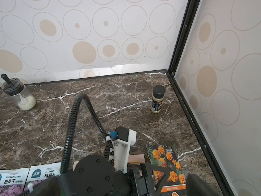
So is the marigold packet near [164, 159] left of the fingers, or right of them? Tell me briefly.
My answer: right.
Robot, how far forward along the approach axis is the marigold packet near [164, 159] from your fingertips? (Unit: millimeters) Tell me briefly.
About 240 millimeters.
